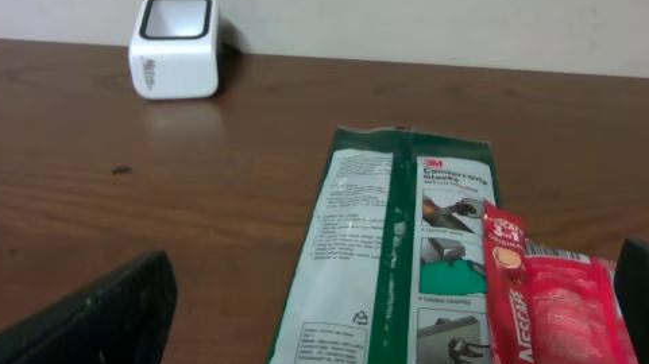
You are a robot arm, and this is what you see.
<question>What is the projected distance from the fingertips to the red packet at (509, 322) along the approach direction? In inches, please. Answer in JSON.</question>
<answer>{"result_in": 3.7}</answer>
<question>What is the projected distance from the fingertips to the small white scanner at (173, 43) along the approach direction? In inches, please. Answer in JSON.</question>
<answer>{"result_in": 14.9}</answer>
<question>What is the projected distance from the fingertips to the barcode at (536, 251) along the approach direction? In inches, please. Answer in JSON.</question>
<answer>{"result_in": 5.9}</answer>
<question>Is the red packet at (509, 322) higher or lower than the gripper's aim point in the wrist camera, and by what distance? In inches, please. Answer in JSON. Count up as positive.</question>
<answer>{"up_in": -4.8}</answer>
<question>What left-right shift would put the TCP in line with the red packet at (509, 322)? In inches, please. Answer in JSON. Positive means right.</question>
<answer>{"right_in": 2.5}</answer>
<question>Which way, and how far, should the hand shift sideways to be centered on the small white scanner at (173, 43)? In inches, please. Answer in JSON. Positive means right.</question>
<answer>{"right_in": -9.0}</answer>
